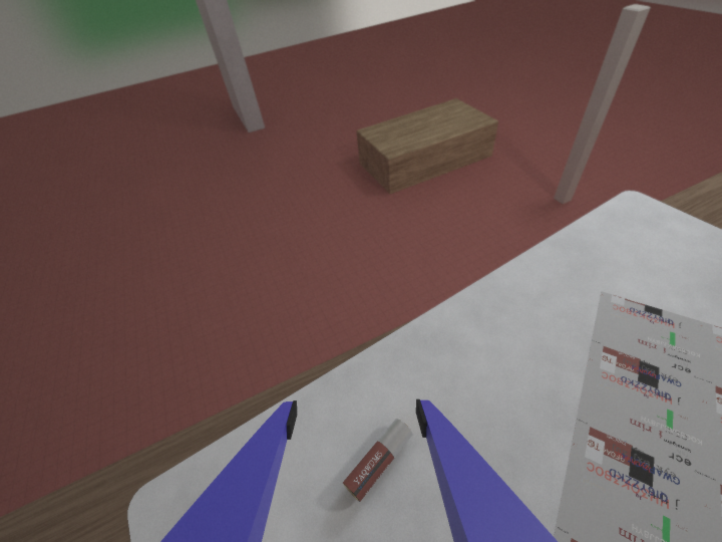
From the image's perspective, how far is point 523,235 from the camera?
1.605 m

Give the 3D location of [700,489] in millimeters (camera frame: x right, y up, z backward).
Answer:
(190, -122, -200)

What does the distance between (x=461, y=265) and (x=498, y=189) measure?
0.592m

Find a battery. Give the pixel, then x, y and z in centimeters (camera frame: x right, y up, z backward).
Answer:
(377,460), at (1.0, -11.3, -21.3)

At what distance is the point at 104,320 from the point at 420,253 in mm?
1373

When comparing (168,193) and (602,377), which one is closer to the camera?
(602,377)

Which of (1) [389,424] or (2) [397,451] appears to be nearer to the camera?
(2) [397,451]

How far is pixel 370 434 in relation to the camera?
0.778 feet

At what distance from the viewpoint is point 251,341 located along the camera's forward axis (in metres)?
1.358

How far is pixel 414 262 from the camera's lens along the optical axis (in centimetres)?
155.6

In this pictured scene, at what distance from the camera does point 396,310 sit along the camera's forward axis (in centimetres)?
139.2

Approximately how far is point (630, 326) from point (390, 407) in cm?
19.3

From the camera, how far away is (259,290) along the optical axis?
60.26 inches

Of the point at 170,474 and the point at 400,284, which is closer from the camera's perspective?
the point at 170,474

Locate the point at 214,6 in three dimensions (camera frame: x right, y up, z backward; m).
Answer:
(-0.836, 1.504, -2.034)

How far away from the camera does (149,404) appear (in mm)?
1223

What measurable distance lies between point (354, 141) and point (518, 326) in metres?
2.251

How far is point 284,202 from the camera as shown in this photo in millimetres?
1951
